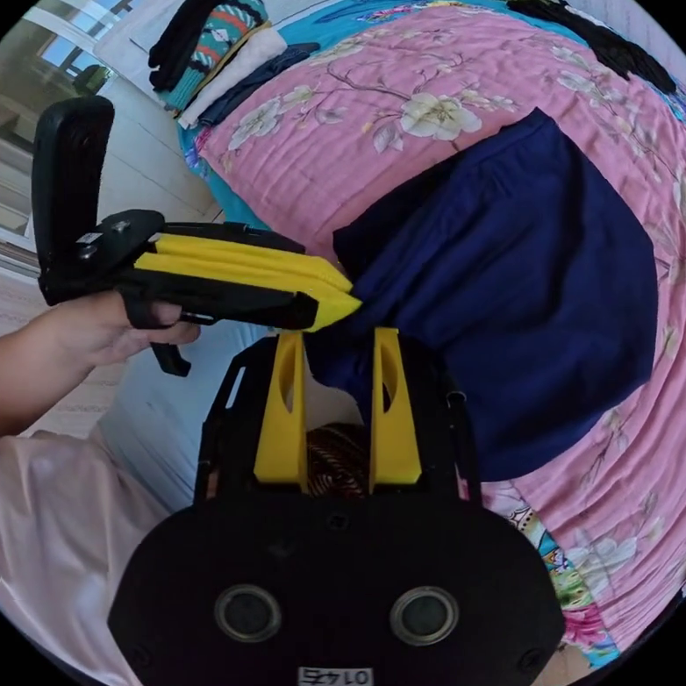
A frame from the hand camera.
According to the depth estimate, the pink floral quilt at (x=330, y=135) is 10.3 in from the camera.
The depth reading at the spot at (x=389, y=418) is 3.0 in.
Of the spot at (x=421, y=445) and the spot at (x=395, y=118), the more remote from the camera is the spot at (x=395, y=118).
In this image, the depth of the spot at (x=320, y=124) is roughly 10.6 in.
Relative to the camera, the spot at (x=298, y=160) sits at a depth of 11.0 in.
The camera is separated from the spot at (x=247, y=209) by 14.0 in.
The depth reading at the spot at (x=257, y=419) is 3.0 in.
